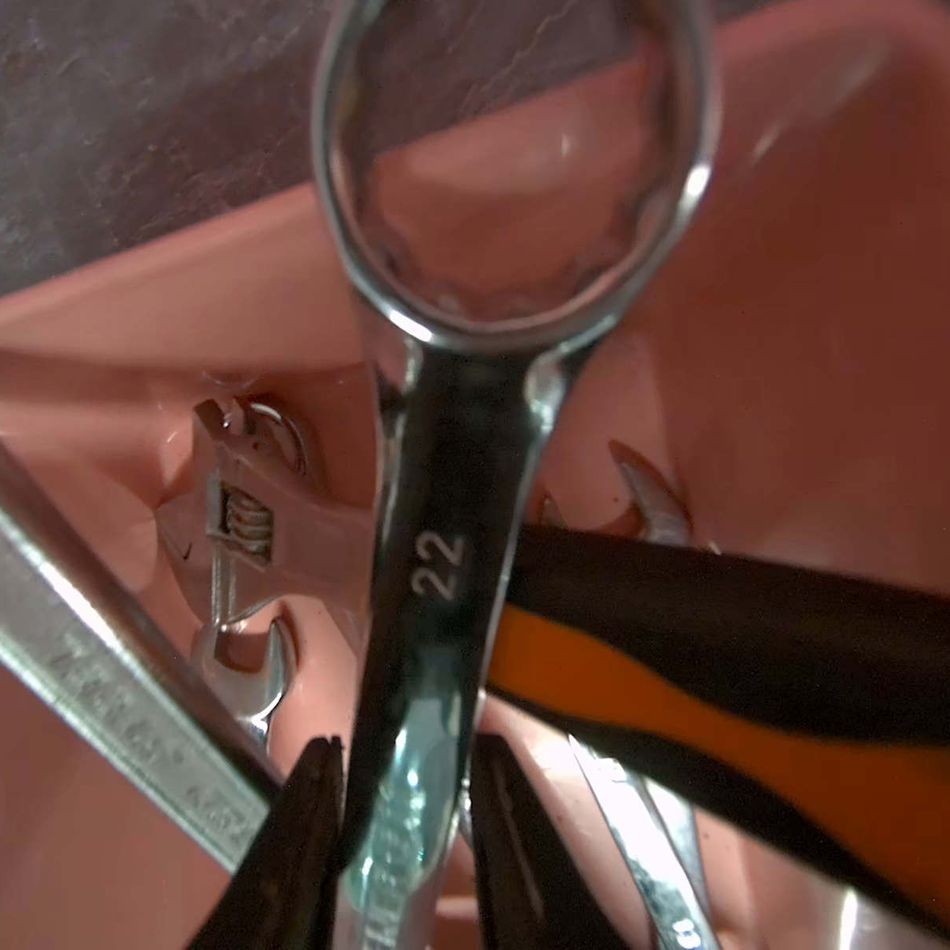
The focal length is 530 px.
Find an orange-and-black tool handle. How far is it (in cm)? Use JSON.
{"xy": [934, 743], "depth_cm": 4.1}
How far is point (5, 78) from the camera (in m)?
0.161
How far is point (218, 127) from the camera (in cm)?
14.7
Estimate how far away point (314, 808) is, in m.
0.077
